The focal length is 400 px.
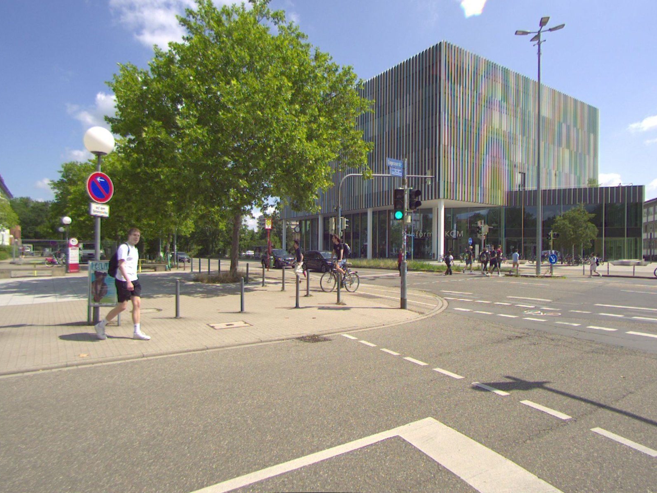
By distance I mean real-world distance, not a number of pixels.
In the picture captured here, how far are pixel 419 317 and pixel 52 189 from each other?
216 feet

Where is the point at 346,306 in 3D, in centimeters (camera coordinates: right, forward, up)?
(46, 1057, -151)

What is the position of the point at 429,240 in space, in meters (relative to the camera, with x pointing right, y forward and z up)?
(15.95, 64.21, 0.86)

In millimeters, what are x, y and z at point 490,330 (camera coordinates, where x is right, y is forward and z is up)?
(3122, 7848, -1556)

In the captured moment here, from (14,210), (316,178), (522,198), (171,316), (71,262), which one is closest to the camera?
(171,316)

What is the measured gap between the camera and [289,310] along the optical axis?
9.87 meters

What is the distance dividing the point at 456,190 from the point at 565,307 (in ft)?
152

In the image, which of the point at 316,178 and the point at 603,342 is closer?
the point at 603,342

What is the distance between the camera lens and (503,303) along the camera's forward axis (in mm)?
11734

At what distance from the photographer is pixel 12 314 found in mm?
8970

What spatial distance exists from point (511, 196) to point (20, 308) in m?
62.8

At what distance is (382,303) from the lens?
1121 cm

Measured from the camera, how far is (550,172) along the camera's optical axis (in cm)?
6940

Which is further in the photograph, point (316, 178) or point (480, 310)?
point (316, 178)

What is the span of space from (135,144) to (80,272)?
348 inches

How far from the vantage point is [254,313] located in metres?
9.47

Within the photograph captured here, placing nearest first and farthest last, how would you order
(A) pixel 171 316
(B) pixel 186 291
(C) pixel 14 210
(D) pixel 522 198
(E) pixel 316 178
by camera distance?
1. (A) pixel 171 316
2. (B) pixel 186 291
3. (E) pixel 316 178
4. (C) pixel 14 210
5. (D) pixel 522 198

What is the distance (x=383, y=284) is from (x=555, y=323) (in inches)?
382

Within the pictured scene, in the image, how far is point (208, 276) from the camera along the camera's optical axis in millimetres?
17549

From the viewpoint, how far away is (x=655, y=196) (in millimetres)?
77463

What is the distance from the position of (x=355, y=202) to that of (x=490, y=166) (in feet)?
69.4

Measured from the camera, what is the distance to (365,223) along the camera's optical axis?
66268 millimetres

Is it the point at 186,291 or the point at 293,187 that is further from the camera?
the point at 293,187
